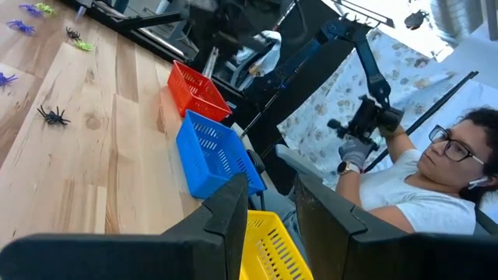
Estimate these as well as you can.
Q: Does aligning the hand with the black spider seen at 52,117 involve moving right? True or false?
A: False
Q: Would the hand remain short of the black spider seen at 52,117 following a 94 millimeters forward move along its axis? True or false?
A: True
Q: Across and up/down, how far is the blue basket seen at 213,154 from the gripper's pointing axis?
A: Shift 83 millimeters to the left and 131 millimeters down.
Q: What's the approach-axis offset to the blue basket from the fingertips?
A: The blue basket is 351 millimeters ahead.
